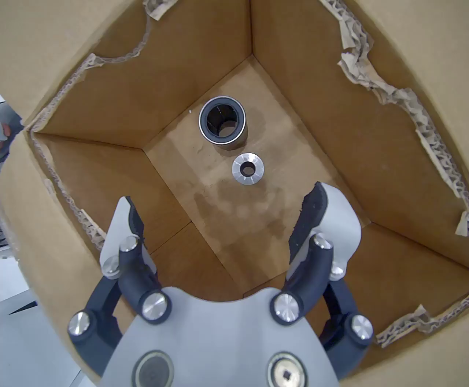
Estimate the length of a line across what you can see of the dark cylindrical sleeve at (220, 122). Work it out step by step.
Actual size: about 5.2 cm
Edge pixels: (198, 122), (246, 122)
Size in pixels = 246 - 198 = 48 px
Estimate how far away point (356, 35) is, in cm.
8.9
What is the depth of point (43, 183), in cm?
13.0
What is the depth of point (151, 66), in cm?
15.7
